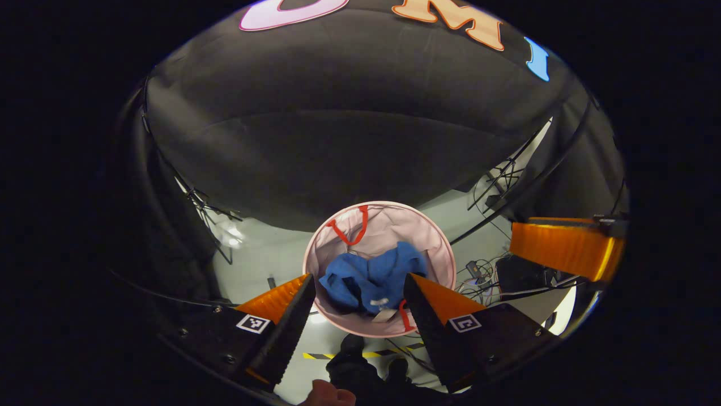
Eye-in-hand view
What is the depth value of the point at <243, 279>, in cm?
~73.1 cm.

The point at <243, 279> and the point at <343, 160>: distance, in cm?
~85.0 cm.

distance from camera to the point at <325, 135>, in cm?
~46.4 cm.

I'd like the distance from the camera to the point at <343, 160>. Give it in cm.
~54.5 cm.

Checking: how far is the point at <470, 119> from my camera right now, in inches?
~14.7 in.

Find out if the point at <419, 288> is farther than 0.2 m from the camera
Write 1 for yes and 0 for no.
0

